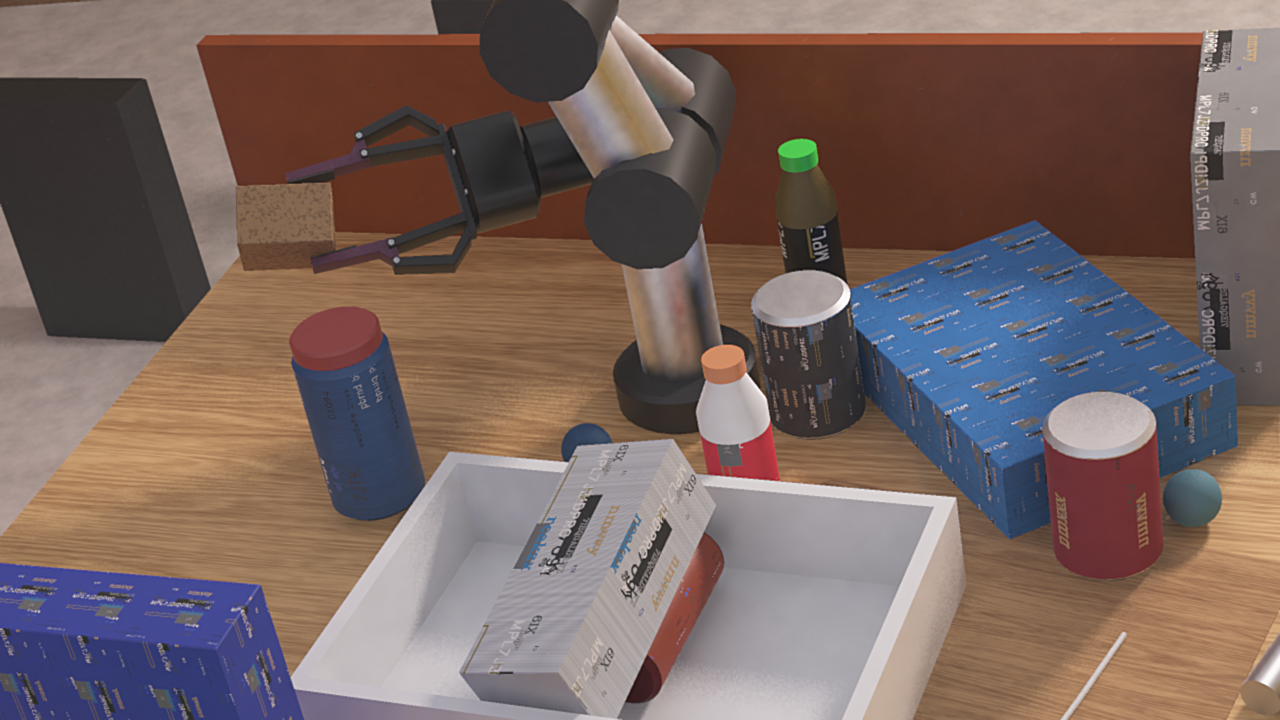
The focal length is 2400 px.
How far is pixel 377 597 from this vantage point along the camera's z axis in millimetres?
1639

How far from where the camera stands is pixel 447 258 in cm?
185.3

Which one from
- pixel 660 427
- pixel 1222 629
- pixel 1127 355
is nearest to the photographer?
pixel 1222 629

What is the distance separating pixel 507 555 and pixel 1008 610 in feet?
1.222

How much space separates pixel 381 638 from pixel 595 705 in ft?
0.709

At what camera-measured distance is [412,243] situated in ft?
6.110

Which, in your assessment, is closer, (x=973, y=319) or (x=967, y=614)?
(x=967, y=614)

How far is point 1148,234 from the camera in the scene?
1.941 metres

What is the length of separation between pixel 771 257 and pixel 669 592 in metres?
0.547

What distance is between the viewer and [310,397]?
1767mm

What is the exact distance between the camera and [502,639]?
1.515 metres

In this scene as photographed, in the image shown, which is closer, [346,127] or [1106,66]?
[1106,66]

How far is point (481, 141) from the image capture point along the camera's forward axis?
73.31 inches

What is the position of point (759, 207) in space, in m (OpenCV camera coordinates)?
(0.102, -0.130, 2.049)

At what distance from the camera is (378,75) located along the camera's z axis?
2101 mm

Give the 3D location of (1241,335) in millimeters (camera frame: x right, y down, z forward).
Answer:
(433, -18, 1729)

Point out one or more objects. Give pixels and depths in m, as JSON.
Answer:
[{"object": "box", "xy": [592, 581], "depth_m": 1.515}, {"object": "ball", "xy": [1192, 498], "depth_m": 1.632}]

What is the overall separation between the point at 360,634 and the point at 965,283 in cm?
55.1
